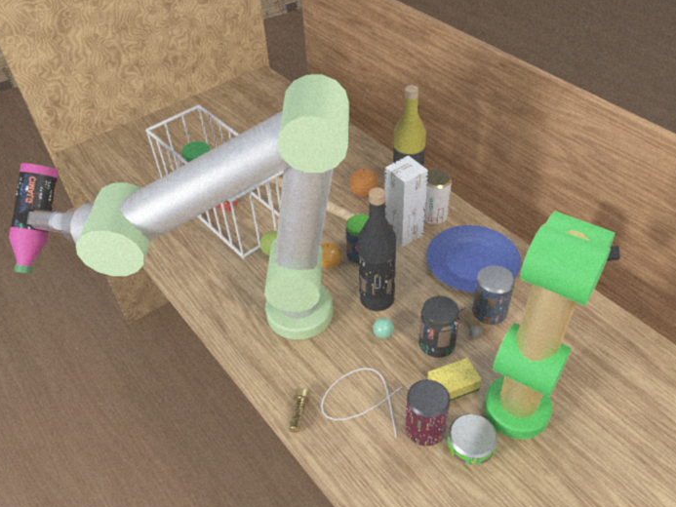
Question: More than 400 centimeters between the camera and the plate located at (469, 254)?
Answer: no

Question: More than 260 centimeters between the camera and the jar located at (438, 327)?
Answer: no

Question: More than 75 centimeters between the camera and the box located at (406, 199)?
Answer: yes

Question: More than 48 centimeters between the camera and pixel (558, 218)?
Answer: yes

